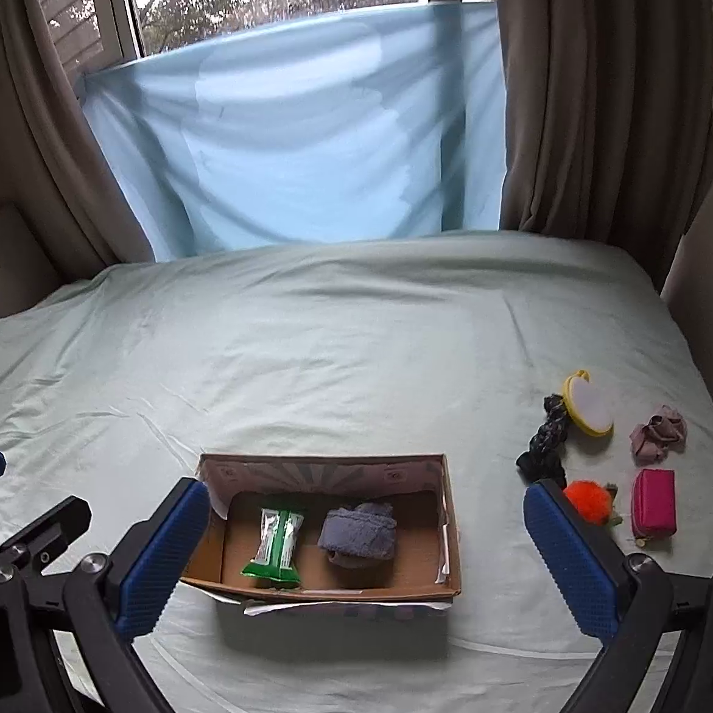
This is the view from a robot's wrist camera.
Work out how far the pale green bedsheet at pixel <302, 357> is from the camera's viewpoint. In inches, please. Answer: About 26.5in.
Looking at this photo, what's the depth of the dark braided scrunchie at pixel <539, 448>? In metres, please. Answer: That's 0.477m.
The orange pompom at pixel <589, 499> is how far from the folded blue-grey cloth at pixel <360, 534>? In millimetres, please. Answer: Straight line: 288mm.
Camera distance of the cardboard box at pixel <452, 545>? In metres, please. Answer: 0.355m or so.
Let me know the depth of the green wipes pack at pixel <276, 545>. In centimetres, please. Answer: Maybe 42.4cm.
